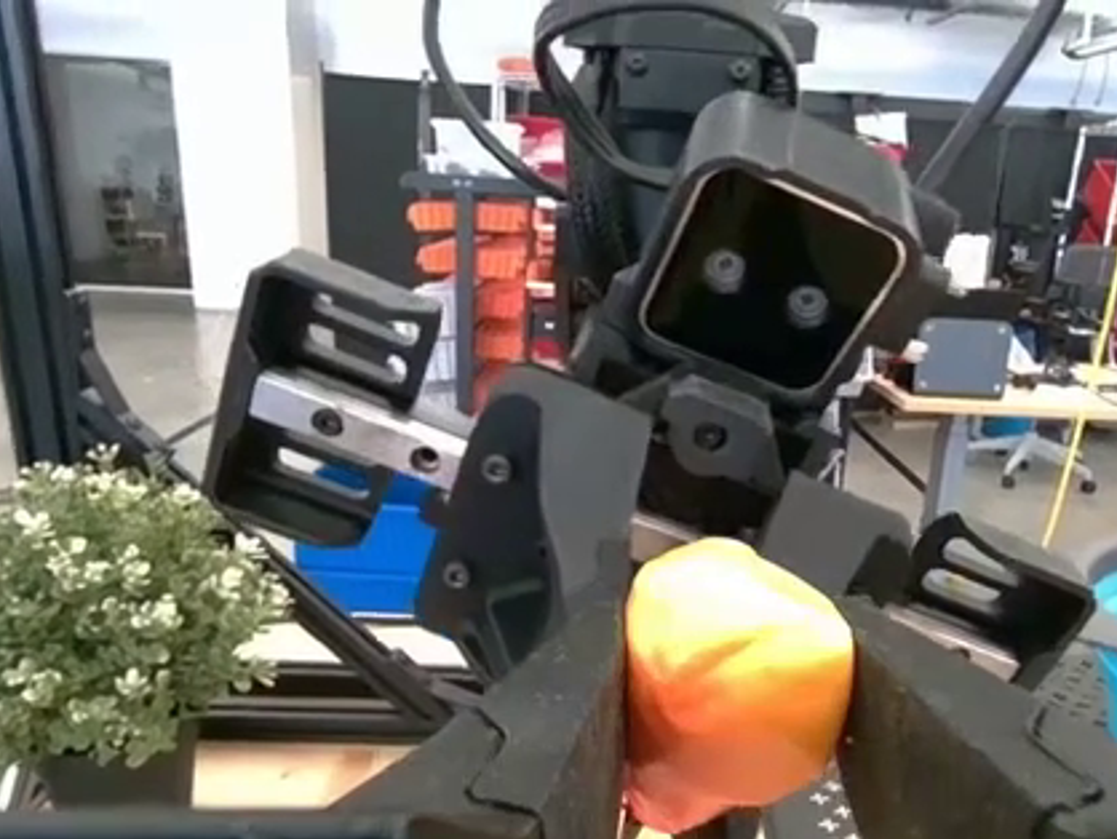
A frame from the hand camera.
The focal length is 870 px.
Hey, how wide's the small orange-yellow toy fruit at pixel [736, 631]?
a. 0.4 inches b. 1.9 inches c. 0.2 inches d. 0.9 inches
d.
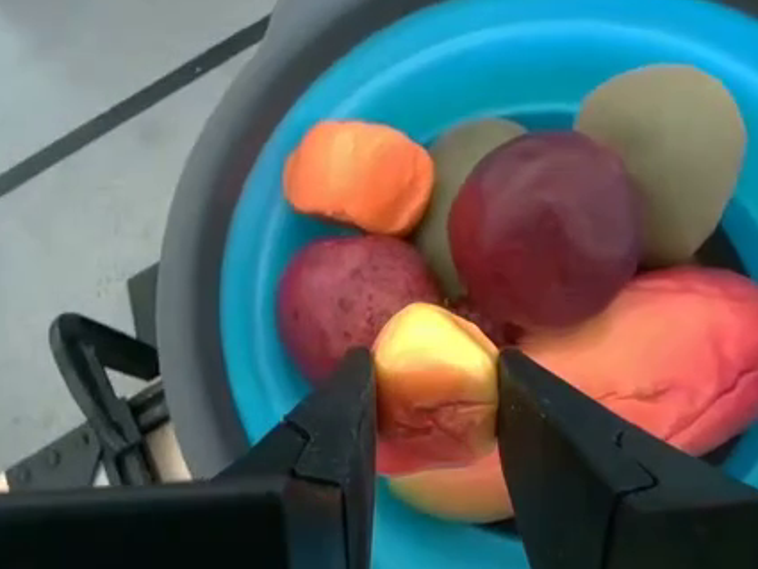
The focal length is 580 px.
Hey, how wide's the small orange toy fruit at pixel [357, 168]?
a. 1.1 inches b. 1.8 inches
a.
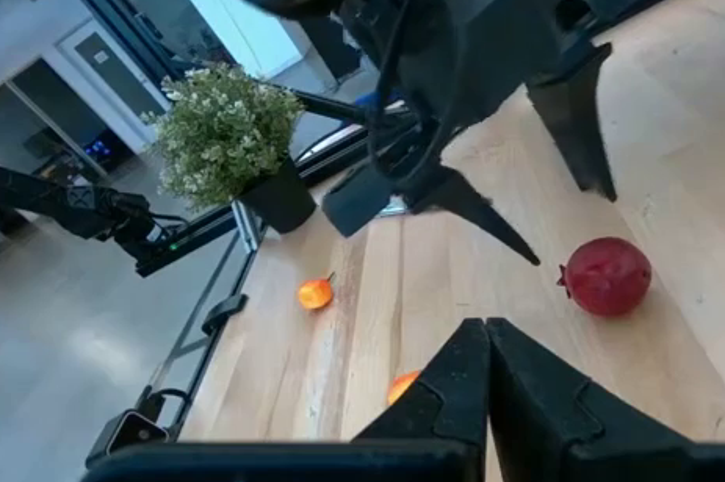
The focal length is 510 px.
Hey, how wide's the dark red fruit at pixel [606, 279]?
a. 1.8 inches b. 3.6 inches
a.
